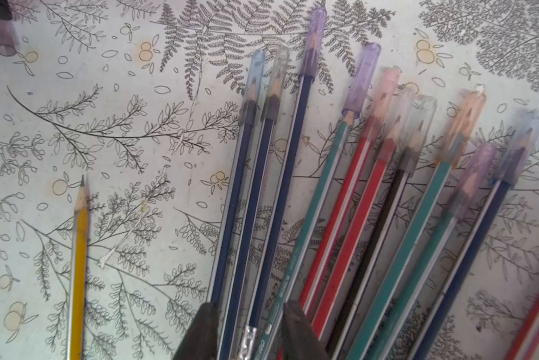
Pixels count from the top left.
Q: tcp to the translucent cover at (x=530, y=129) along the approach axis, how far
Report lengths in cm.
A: Approximately 9.1 centimeters.
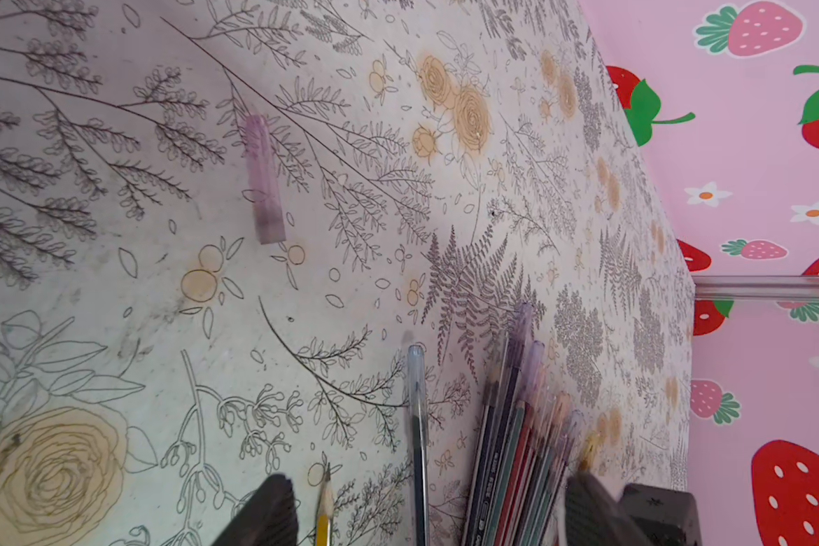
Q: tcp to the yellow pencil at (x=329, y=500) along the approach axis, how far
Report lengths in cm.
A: Approximately 6.6 centimeters.
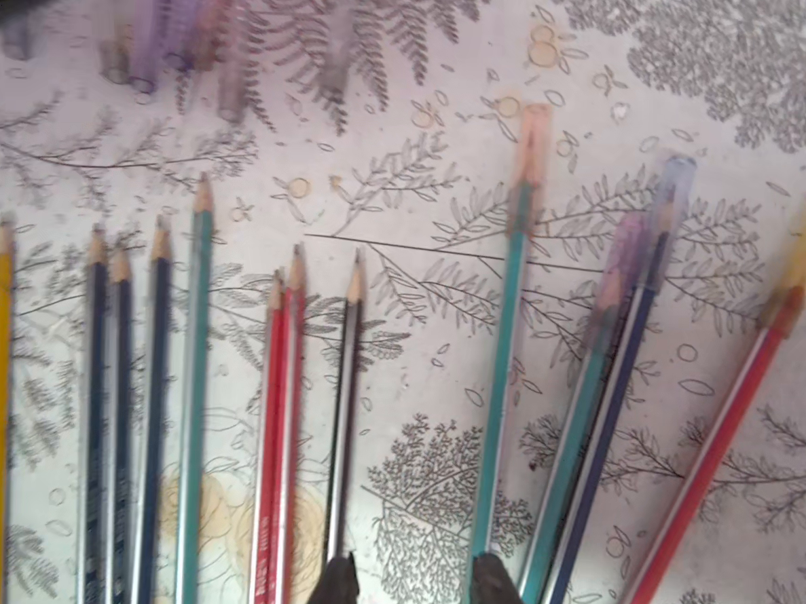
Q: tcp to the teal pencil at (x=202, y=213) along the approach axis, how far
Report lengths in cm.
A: Approximately 12.1 centimeters.
